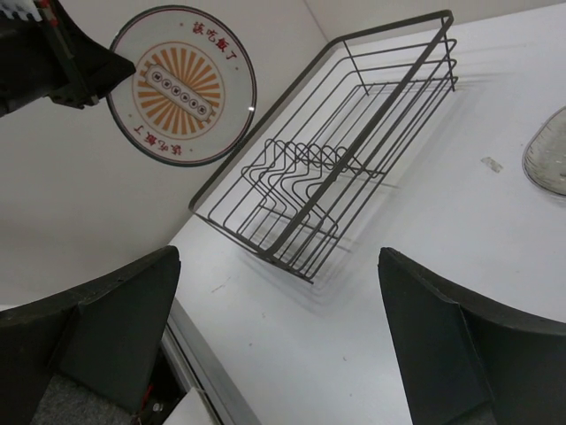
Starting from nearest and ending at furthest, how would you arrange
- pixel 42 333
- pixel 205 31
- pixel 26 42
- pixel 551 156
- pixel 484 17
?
pixel 42 333
pixel 26 42
pixel 551 156
pixel 205 31
pixel 484 17

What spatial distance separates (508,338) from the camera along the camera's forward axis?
6.0 centimetres

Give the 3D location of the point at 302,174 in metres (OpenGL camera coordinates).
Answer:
(0.021, 0.062, -0.620)

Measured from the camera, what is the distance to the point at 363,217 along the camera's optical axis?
0.469m

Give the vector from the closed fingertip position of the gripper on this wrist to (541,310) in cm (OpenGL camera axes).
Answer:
(21.2, -6.3, -13.3)

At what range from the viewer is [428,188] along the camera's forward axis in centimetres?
43.3

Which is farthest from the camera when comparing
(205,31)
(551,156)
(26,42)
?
(205,31)

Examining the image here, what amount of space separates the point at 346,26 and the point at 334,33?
0.050 metres

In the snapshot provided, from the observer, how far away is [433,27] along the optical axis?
2.185 ft

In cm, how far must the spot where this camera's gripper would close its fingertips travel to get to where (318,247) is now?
33.7

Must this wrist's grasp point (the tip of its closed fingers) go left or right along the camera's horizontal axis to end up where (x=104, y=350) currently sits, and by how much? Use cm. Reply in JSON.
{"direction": "left", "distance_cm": 4.3}

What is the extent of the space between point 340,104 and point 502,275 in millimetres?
484

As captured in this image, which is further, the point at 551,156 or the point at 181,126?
the point at 181,126

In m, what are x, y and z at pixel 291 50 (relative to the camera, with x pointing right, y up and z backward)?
(0.001, 0.392, -0.848)

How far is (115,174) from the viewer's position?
69.8 centimetres

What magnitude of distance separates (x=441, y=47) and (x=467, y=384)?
67.7cm

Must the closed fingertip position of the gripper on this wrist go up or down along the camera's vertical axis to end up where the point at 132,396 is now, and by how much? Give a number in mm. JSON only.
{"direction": "down", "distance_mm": 38}

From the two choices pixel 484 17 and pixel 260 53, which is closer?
pixel 484 17

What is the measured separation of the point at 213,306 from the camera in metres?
0.536

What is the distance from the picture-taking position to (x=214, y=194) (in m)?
0.784

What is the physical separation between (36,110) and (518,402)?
0.757m

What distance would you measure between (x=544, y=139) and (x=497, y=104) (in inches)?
4.01

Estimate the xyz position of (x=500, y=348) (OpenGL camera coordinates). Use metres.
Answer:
(0.038, -0.025, -0.062)

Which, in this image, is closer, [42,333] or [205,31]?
[42,333]

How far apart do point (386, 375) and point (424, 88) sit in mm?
438

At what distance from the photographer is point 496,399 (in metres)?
0.065

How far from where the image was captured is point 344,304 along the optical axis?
15.71 inches
